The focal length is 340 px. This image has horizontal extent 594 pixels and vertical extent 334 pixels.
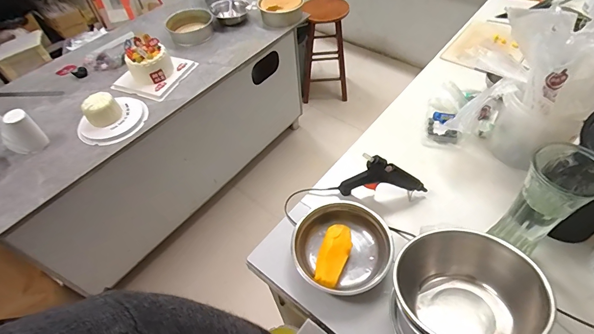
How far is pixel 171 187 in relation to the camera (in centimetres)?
152.7

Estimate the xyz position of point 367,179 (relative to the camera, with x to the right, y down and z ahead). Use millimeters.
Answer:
(178, 31, 845)

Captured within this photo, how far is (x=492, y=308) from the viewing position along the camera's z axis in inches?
23.94

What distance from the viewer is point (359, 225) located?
0.82m

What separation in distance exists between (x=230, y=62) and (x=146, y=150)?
0.49 m

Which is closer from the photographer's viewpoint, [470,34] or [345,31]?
[470,34]

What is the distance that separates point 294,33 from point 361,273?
1335mm

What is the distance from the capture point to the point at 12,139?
3.623 ft

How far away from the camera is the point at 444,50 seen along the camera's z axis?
1.29 m

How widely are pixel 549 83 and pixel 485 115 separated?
34.5 centimetres

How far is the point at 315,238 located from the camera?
32.32 inches

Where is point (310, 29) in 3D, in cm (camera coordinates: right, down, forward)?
(8.3, -82.3, 200.6)

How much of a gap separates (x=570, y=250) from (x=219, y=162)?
1.37 meters

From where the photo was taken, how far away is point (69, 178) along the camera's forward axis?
40.61 inches

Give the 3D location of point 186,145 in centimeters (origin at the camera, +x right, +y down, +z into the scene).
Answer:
(-47.8, -9.5, 146.0)

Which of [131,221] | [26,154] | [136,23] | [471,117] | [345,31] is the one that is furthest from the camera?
[345,31]

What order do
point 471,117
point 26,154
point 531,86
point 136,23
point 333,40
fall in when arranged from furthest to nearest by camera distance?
point 333,40
point 136,23
point 26,154
point 471,117
point 531,86

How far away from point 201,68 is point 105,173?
1.896ft

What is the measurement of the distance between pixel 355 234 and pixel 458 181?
1.049 feet

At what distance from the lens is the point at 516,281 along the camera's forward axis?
54.8 centimetres

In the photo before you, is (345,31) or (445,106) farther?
(345,31)

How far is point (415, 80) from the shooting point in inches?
45.36
